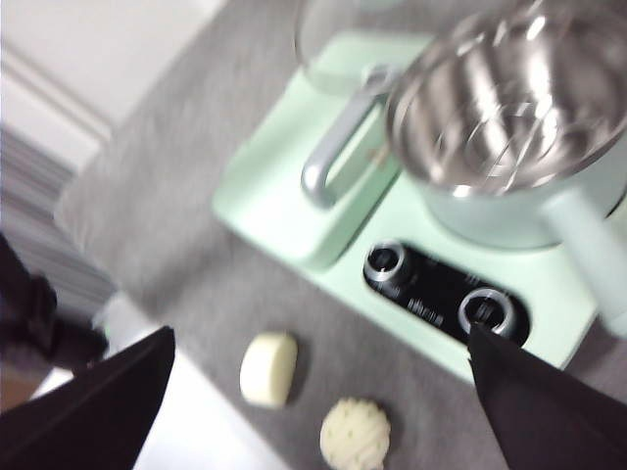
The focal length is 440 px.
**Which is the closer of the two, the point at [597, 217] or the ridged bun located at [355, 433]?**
The point at [597, 217].

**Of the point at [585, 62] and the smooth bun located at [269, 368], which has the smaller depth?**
The point at [585, 62].

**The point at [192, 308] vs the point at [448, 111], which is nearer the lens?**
The point at [448, 111].

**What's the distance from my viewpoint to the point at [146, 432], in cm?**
10.7 cm.

